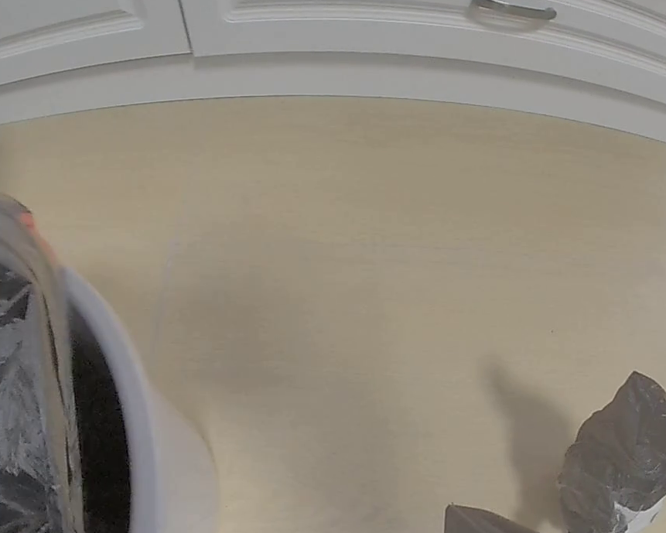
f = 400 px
deeper object, the spot at (521, 356) vs the spot at (516, 196) = spot at (516, 196)
depth of the spot at (168, 55) (centimetres) = 48.7
distance from camera to the spot at (395, 37) (centimetres) = 48.9
the spot at (514, 174) z-depth (centimetres) = 53.2
depth reading for the spot at (435, 470) (centimetres) = 34.0
the spot at (285, 200) depth from viewpoint (centimetres) = 47.7
distance between the spot at (168, 55) and the spot at (285, 200) (centimetres) = 26.5
